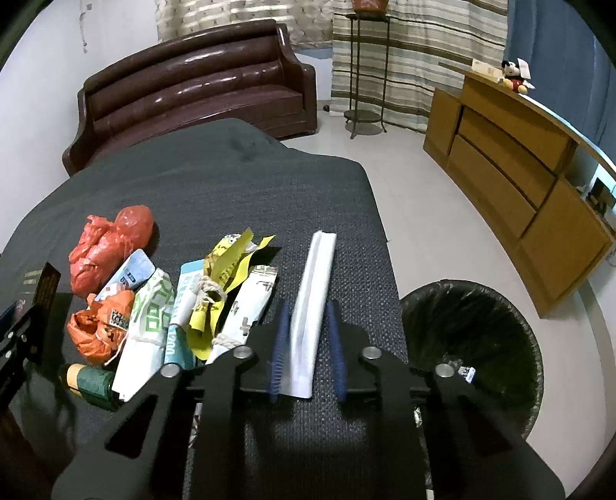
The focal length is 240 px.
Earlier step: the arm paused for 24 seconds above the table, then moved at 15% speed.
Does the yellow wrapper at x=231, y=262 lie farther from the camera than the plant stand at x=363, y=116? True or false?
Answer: false
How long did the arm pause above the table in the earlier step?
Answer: 24 seconds
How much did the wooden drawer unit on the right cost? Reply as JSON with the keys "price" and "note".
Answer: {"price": null, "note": "The photo can't show what the drawer unit cost."}
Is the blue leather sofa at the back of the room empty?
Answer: Nobody is sitting on the sofa, but it is dark reddish-brown, not blue.
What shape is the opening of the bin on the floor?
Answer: Round
